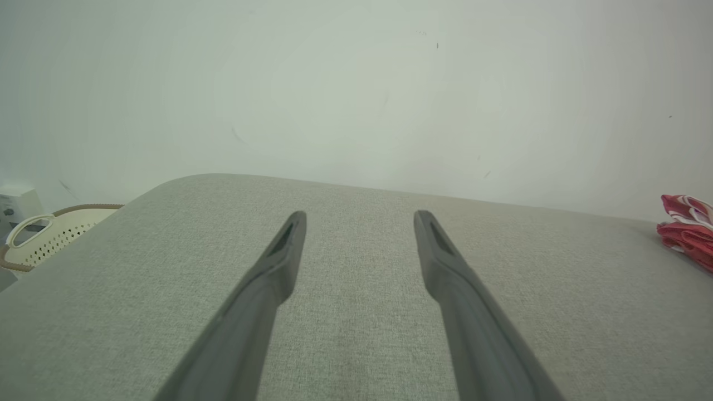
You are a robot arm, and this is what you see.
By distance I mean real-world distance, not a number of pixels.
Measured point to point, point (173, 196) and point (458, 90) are 52.9cm apart.
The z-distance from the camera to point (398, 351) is 19.5cm.
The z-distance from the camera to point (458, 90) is 53.7cm.
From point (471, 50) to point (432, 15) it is 9.8cm.
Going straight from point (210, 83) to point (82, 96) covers 29.6cm.
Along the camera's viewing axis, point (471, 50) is 50.7cm out.
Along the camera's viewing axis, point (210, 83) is 53.9cm out.
